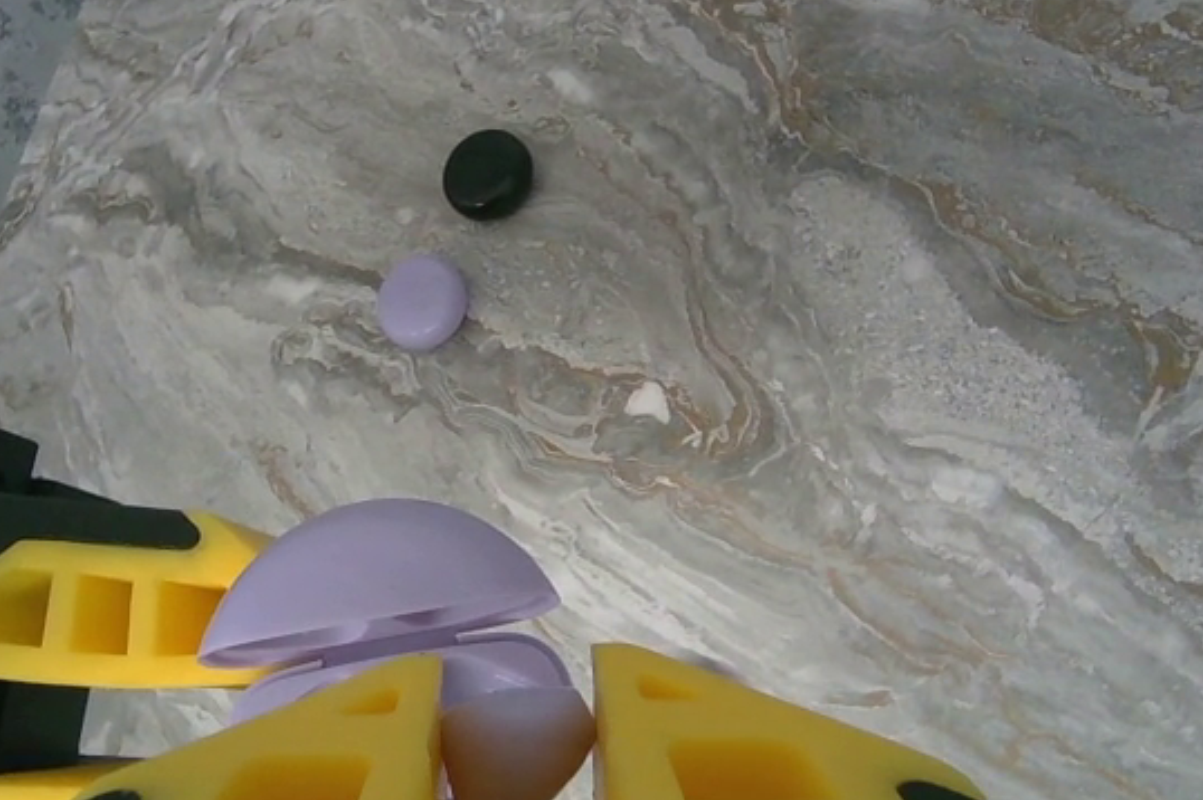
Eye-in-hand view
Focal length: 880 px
Question: From this photo, how wide is the glossy black puck seen at (488, 177) in inches? Round it. Use a full sentence.
Answer: From the image, the width of the glossy black puck seen at (488, 177) is estimated at 2 inches.

Question: Estimate how far from the lens the small lilac disc is. In inches, please. Round it. Use a full sentence.
Answer: Along the camera's viewing axis, the small lilac disc is 18 inches out.

